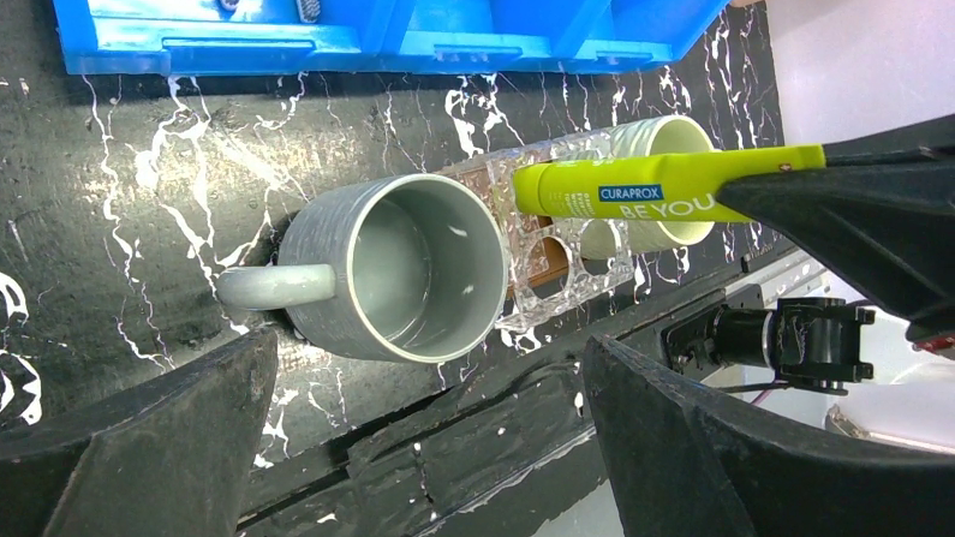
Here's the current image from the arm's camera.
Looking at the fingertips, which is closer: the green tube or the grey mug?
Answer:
The green tube.
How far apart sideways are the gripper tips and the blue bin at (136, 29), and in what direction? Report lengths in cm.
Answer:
Left 13.2 cm.
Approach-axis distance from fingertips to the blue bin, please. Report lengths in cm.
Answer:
15.1 cm.
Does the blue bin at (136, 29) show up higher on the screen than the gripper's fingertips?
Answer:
Yes.
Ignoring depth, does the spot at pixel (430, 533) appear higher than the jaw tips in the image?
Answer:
No.
